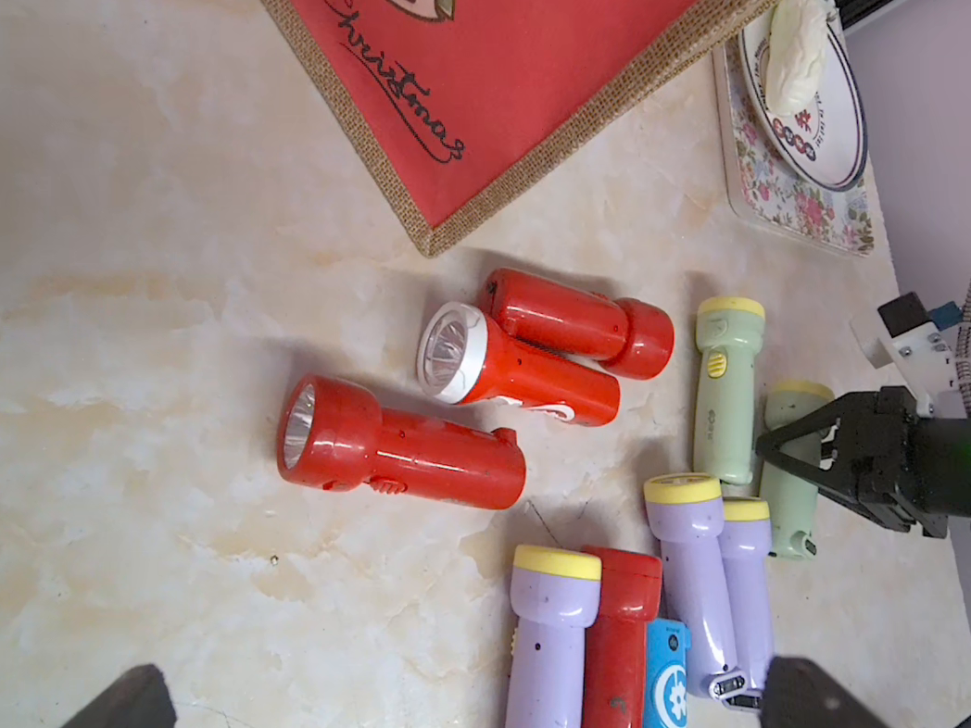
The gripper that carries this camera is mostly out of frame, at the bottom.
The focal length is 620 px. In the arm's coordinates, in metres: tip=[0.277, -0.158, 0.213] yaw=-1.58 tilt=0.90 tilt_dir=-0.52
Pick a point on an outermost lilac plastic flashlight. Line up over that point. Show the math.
Outermost lilac plastic flashlight: at (557, 578)
Spot straight below the gripper: (213, 605)
Error right in the image ≈ 0.155 m
Error up in the image ≈ 0.007 m
Image right, in the arm's axes = (cos(yaw), sin(yaw)) = (cos(-1.58), sin(-1.58)) = (-0.009, -1.000)
Image up, in the arm's axes = (-sin(yaw), cos(yaw)) = (1.000, -0.009)
Move = error right × image right + error up × image up = 0.155 × (-0.009, -1.000) + 0.007 × (1.000, -0.009) = (0.006, -0.155) m
Goal = tip + move = (0.277, -0.158) + (0.006, -0.155) = (0.283, -0.313) m
Distance to move = √(0.006² + (-0.155)²) = 0.155 m
Lined up before the move (within 0.02 m)? 0.155 ≥ 0.02, so no
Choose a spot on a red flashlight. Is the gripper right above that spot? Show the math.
Red flashlight: at (346, 443)
Spot straight below the gripper: (213, 605)
Error right in the image ≈ 0.038 m
Error up in the image ≈ 0.060 m
Image right, in the arm's axes = (cos(yaw), sin(yaw)) = (cos(-1.58), sin(-1.58)) = (-0.009, -1.000)
Image up, in the arm's axes = (-sin(yaw), cos(yaw)) = (1.000, -0.009)
Move = error right × image right + error up × image up = 0.038 × (-0.009, -1.000) + 0.060 × (1.000, -0.009) = (0.060, -0.039) m
Goal = tip + move = (0.277, -0.158) + (0.060, -0.039) = (0.337, -0.197) m
Distance to move = √(0.060² + (-0.039)²) = 0.072 m
Lined up (within 0.02 m)? 0.072 ≥ 0.02, so no
